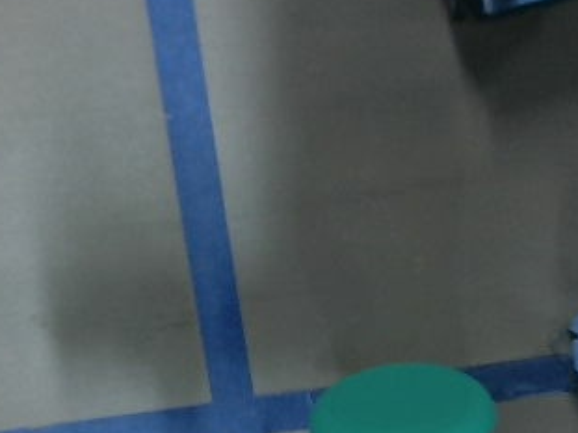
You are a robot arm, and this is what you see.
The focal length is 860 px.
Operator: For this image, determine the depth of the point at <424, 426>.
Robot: It's about 0.170 m away.
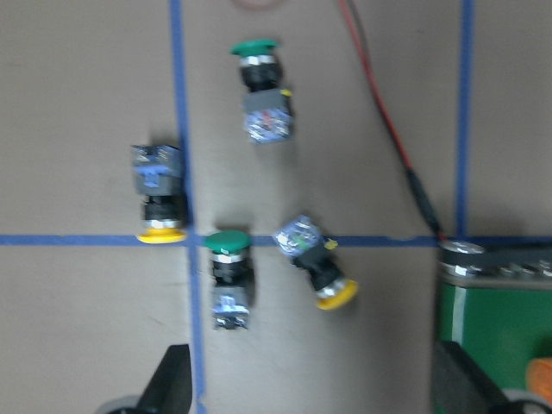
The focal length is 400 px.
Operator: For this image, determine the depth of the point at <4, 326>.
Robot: It's about 0.379 m away.
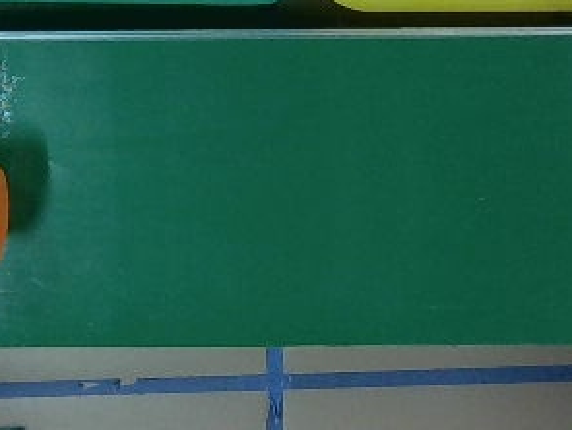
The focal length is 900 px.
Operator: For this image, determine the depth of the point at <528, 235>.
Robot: It's about 0.432 m away.
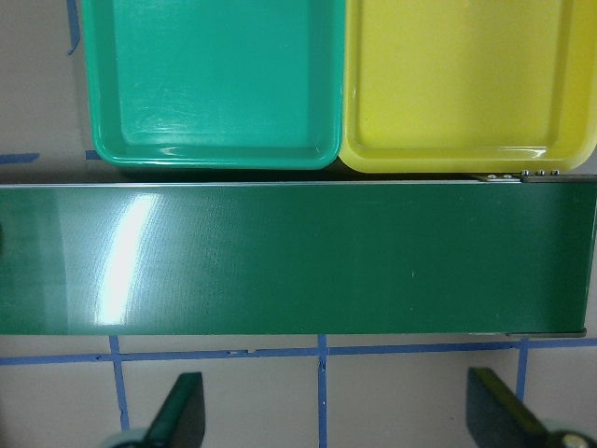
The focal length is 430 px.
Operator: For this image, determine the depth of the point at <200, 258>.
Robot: It's about 0.420 m away.
